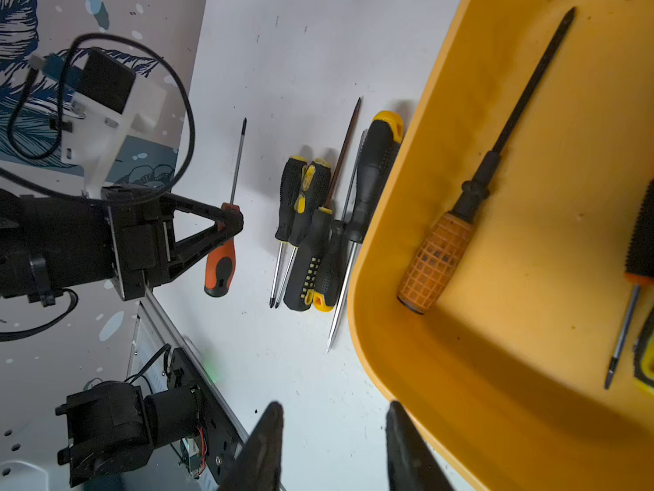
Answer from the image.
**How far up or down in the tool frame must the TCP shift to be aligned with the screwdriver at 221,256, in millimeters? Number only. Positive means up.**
-36

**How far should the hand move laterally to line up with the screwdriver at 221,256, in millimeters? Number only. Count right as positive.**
-97

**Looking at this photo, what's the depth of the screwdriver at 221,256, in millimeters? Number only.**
264

